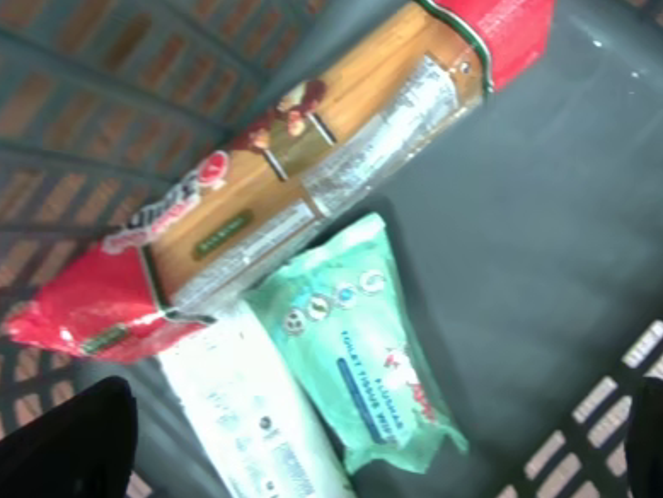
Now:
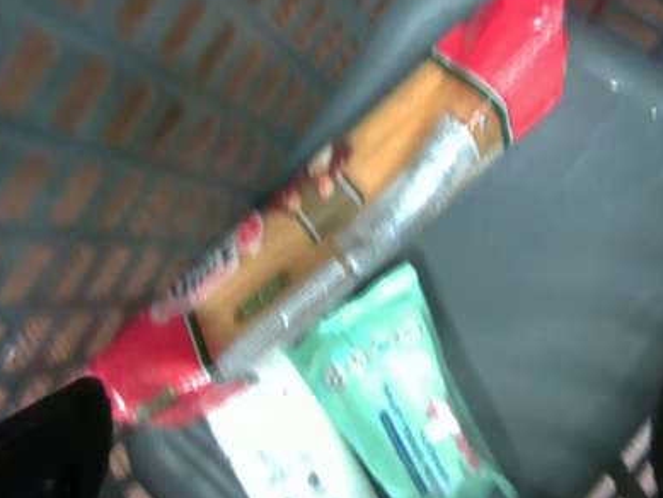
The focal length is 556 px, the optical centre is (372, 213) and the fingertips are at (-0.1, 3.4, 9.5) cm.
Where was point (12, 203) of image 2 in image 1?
out of view
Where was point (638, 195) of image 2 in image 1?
[612, 158]
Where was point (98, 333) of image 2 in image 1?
[44, 262]
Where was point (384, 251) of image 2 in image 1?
[352, 195]
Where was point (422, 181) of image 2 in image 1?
[396, 125]
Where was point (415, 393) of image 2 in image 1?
[374, 342]
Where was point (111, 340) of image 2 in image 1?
[59, 270]
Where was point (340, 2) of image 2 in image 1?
out of view
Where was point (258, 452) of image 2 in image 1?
[210, 394]
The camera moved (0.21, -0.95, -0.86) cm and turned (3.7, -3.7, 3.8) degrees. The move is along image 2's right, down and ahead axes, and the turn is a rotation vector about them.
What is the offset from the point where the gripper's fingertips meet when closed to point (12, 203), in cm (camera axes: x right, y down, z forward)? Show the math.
Match in image 1: out of view, so can't triangulate
Depth ≈ 18.2 cm
Right of the camera = (x - centre x) * depth / focal length = (12 - 372) * 18.2 / 556 = -11.8 cm
Down from the camera = (y - centre y) * depth / focal length = (203 - 213) * 18.2 / 556 = -0.3 cm
Offset = (right, down, depth) - fingertips = (-11.8, -0.3, 18.2) - (-0.1, 3.4, 9.5) = (-11.7, -3.7, 8.7) cm
Is that point where the fingertips would close? no
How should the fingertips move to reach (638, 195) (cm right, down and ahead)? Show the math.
Match in image 1: (612, 158)
Lens distortion: small
With the camera's turn undone = (612, 158) rotated by (-3.7, 3.7, -3.8) degrees = (651, 176)
Parallax in y = 176 - 195 = -19 px
Pixels from centre = 176 - 213 = -37 px
Depth = (focal length * move down - pixels from centre * move ahead) / parallax = (556 * (-0.95) - (-37) * (-0.86)) / (-19) = (-528.2 - 31.82) / (-19) = -560.02 / (-19) = 29.5 cm
Right of the camera = (x - centre x) * depth / focal length = (638 - 372) * 29.5 / 556 = 14.1 cm
Down from the camera = (y - centre y) * depth / focal length = (195 - 213) * 29.5 / 556 = -1.0 cm
Offset = (right, down, depth) - fingertips = (14.1, -1.0, 29.5) - (-0.1, 3.4, 9.5) = (14.2, -4.4, 20.0) cm
Is that point where the fingertips would close? no
